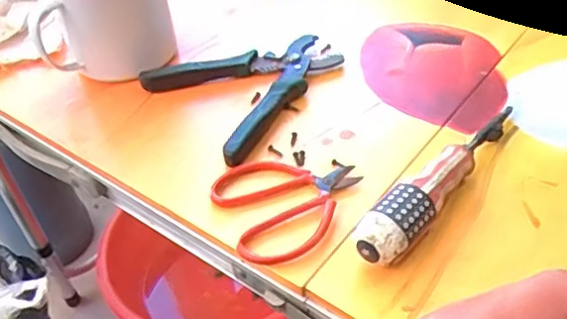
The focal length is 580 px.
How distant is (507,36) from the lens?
526mm

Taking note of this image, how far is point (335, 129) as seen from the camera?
1.489ft

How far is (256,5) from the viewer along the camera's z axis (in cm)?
60.1

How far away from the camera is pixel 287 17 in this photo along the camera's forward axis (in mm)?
582

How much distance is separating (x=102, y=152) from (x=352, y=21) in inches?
10.75

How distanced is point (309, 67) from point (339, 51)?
42 mm

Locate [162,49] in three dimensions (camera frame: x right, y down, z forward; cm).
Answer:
(-10.9, -9.9, 52.3)

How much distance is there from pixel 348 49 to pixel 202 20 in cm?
14.9

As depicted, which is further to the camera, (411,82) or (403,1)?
(403,1)

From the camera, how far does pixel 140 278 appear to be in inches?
38.43

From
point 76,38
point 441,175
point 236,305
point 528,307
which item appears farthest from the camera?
point 236,305

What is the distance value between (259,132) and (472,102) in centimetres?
17.3

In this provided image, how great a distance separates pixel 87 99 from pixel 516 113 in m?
0.348

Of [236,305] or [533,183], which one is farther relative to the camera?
[236,305]

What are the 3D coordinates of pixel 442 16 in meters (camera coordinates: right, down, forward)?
(0.155, -0.139, 0.569)

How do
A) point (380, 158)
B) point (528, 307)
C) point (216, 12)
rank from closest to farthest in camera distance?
point (528, 307), point (380, 158), point (216, 12)

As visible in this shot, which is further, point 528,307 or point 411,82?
point 411,82

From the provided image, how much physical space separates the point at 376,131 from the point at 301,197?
3.46 inches

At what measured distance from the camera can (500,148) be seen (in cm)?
42.7

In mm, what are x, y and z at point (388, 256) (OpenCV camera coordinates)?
(60, 56, 337)

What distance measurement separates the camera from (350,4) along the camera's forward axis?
1.977 ft

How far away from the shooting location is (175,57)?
1.760 feet

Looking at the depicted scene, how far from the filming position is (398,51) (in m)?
0.525
